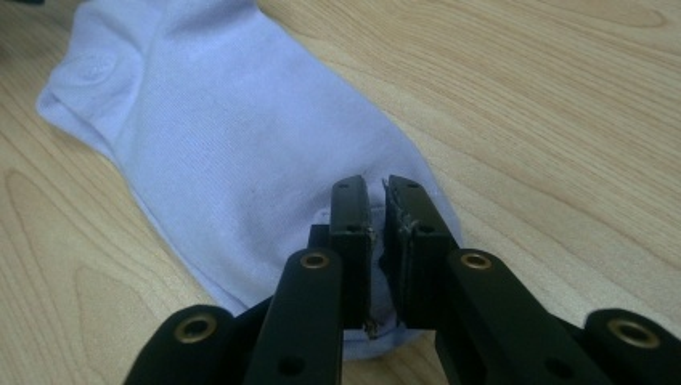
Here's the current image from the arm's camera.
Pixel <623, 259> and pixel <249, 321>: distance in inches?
4.3 inches.

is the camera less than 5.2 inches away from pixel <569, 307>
Yep.

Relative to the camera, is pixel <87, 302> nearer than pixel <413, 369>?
Nope.

